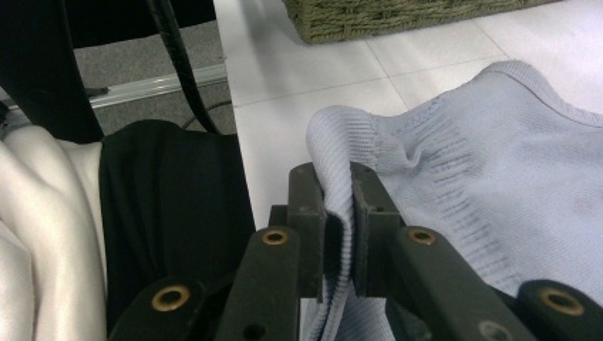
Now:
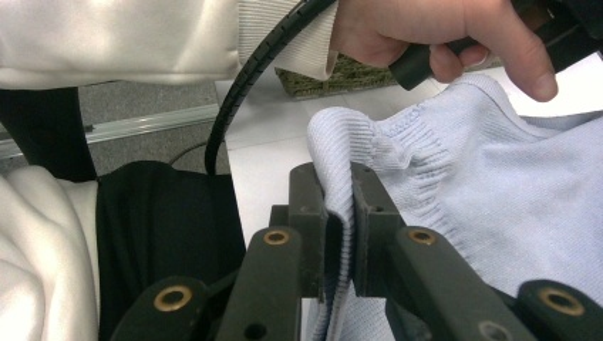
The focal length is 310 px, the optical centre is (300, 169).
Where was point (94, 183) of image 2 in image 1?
[98, 145]
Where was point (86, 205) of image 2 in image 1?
[88, 168]
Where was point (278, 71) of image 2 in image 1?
[291, 14]
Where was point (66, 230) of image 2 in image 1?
[66, 197]
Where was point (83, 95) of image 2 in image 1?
[95, 57]
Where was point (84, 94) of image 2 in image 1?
[97, 55]
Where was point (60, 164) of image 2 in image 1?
[65, 126]
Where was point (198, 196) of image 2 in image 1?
[206, 159]
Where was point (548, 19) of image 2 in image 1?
out of view
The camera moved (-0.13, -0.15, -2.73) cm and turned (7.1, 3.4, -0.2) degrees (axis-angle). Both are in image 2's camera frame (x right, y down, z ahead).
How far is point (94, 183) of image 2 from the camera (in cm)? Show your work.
In image 1: (98, 145)
Lens distortion: small
With the camera's turn undone = (98, 145) rotated by (-7.1, -3.4, 0.2) degrees = (71, 183)
Disparity in x = 71 − 94 = -23 px
Pixels from centre = 71 − 300 = -229 px
Depth = (focal length × move right − pixels from centre × move ahead) / disparity = (310 × (-0.13) − (-229) × (-2.73)) / (-23) = (-40.3 − 625.17) / (-23) = -665.47 / (-23) = 28.9 cm
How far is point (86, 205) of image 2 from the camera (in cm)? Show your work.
In image 1: (88, 168)
Lens distortion: small
With the camera's turn undone = (88, 168) rotated by (-7.1, -3.4, 0.2) degrees = (58, 207)
Disparity in x = 58 − 86 = -28 px
Pixels from centre = 58 − 300 = -242 px
Depth = (focal length × move right − pixels from centre × move ahead) / disparity = (310 × (-0.13) − (-242) × (-2.73)) / (-28) = (-40.3 − 660.66) / (-28) = -700.96 / (-28) = 25.0 cm
